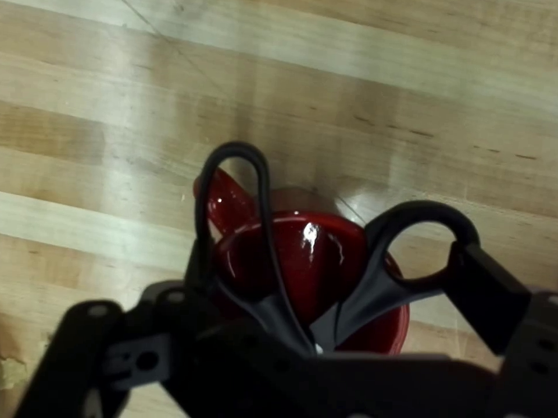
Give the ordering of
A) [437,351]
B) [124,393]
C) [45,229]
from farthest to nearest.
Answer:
[437,351] → [45,229] → [124,393]

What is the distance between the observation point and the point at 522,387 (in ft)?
0.258

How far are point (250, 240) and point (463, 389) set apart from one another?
0.098m

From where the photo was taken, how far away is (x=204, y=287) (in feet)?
0.408

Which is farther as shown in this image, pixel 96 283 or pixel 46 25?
pixel 96 283

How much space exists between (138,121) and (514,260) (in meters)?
0.233

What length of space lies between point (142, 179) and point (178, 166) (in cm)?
2.2

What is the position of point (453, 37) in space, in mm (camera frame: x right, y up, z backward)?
(91, 90, -229)

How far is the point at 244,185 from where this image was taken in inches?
9.69

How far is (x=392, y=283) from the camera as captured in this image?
168 millimetres

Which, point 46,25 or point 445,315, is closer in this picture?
point 46,25

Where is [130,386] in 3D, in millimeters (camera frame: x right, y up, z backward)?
(-39, -47, -110)

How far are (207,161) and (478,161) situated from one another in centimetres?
15.0

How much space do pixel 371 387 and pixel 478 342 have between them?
22.0 cm

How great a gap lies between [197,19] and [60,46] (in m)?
0.076

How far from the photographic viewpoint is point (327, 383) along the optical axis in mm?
76

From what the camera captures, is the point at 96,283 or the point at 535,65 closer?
the point at 535,65

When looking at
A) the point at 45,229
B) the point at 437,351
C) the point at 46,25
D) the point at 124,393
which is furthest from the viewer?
the point at 437,351

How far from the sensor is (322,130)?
23.8cm

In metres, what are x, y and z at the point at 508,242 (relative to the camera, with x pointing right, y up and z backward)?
(0.133, -0.020, -0.257)

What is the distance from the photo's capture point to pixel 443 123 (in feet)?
0.787

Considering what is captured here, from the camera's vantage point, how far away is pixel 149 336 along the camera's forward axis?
107 millimetres

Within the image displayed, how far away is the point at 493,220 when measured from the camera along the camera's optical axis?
0.254 meters
